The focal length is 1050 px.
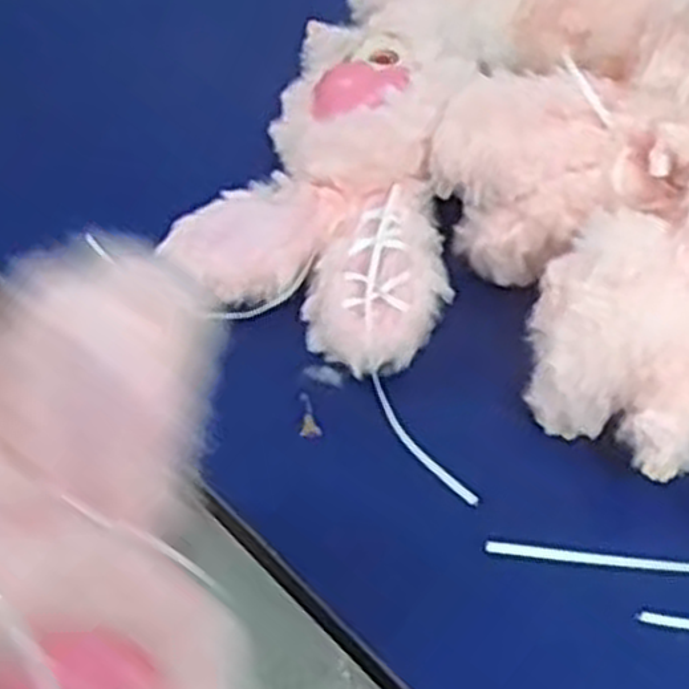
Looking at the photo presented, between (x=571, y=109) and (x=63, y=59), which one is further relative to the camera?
(x=63, y=59)

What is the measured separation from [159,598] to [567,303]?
7.98 inches

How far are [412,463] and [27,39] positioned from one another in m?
0.45

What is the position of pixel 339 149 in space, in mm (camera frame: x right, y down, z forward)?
(-3, -84, 472)

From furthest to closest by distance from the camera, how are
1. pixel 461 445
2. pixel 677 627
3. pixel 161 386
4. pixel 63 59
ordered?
pixel 63 59
pixel 461 445
pixel 677 627
pixel 161 386

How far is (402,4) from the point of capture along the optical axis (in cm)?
53.9

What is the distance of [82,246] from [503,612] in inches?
7.90

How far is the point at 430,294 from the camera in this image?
1.482 feet

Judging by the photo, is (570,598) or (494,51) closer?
(570,598)

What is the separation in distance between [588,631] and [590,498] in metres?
0.06

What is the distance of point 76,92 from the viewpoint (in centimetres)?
78.6

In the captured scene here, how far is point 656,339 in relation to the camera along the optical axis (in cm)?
40.0

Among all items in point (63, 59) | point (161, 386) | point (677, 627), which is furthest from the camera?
point (63, 59)

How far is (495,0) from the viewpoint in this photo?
49.8cm

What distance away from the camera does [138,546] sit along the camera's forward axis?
303 millimetres

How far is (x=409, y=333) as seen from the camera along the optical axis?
44.1 cm

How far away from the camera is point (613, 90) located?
0.48 m

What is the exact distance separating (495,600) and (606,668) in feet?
0.15

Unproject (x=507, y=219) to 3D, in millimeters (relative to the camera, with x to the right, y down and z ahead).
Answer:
(70, -53, 467)

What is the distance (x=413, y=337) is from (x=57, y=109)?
1.471 feet

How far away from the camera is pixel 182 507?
344mm

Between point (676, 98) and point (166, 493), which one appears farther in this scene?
point (676, 98)

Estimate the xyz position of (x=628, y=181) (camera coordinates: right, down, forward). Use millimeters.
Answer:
(119, -67, 460)
